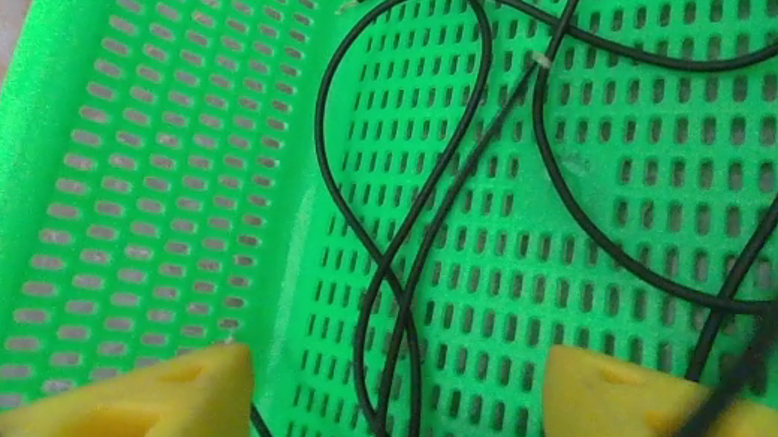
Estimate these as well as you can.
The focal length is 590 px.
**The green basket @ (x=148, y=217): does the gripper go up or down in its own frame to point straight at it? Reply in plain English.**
It's down in the gripper's frame.

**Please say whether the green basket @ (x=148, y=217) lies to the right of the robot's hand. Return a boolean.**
false

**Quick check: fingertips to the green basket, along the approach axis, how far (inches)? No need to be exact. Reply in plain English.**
Approximately 3 inches.

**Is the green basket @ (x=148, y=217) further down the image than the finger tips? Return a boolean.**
False.

